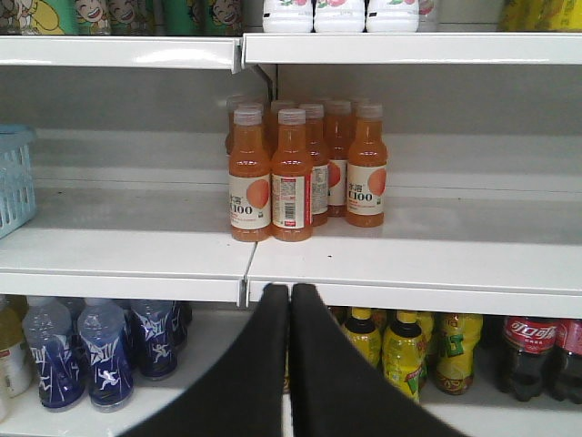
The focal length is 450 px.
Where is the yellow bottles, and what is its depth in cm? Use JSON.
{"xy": [406, 351], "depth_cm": 68.2}
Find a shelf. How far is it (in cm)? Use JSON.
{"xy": [409, 265], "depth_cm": 62.4}
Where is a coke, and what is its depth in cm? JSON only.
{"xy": [526, 336], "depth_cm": 73.5}
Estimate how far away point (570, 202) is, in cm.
85.2
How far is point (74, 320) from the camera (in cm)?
75.6
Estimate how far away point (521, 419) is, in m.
0.743
